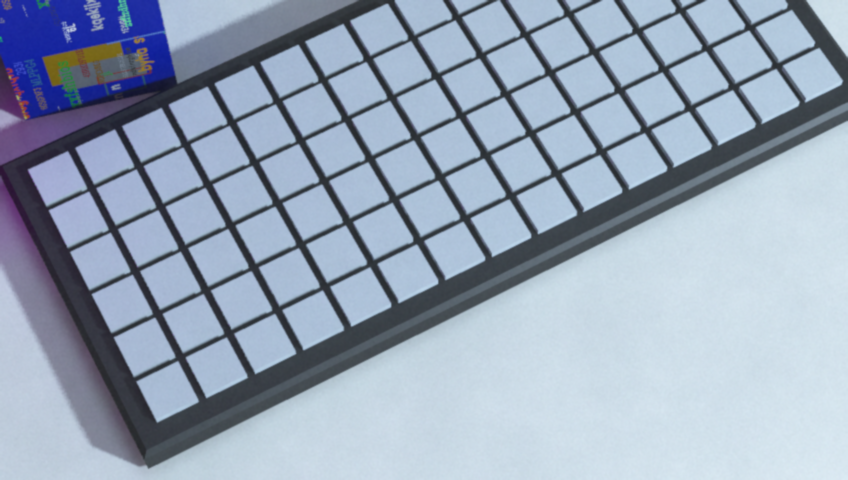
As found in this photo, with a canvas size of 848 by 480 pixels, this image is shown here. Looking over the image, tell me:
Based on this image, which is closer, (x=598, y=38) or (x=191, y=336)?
(x=191, y=336)

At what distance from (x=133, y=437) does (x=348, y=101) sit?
150mm

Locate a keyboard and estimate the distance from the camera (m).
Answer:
(394,181), 0.770 m

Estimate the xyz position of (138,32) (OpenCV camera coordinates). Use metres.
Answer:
(-0.104, -0.075, 0.767)

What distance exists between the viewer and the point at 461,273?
757 millimetres

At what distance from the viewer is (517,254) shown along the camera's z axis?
2.492 ft

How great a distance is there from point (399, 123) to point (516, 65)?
5.0 cm

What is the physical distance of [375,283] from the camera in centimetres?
75.2

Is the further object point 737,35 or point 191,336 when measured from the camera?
point 737,35

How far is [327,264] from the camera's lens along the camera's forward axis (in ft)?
2.479

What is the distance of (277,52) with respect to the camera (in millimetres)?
798

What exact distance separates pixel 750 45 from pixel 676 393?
0.138m

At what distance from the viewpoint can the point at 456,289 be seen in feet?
2.473

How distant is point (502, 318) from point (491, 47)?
0.106 meters

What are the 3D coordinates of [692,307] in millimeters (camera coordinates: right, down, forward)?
(97, 24, 765)

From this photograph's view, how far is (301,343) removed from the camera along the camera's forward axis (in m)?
0.742

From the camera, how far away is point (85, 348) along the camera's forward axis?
761mm
